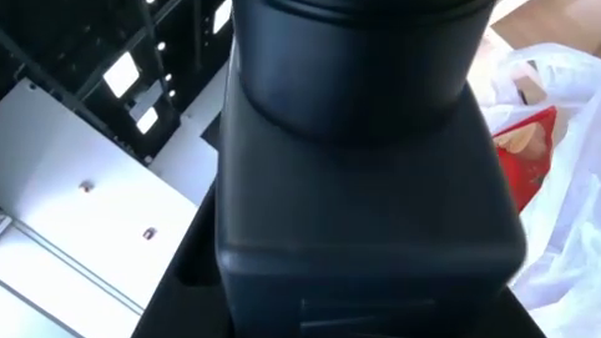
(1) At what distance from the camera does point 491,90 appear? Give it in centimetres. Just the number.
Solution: 52.1
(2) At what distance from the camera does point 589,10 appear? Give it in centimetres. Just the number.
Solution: 57.0
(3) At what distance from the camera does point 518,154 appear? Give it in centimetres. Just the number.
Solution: 41.9
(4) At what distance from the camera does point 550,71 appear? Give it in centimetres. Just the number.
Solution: 47.3
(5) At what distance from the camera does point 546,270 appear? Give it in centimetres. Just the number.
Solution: 29.3
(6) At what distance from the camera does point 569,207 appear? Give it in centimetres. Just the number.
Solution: 28.9
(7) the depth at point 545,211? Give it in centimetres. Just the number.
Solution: 29.7
